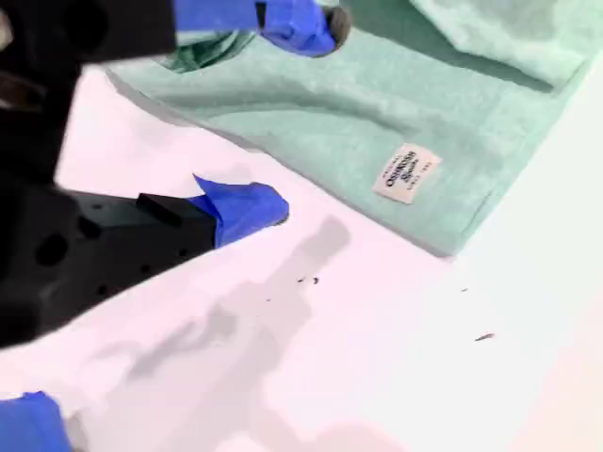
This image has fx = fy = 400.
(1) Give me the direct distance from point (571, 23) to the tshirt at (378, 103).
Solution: Just about 8.5 cm.
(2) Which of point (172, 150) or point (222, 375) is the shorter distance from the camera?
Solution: I'd say point (222, 375).
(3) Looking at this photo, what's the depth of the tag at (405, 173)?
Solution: Maybe 17.7 cm.
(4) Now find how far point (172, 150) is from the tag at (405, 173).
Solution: That's roughly 12.2 cm.
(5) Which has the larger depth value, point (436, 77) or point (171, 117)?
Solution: Point (171, 117) lies farther out.
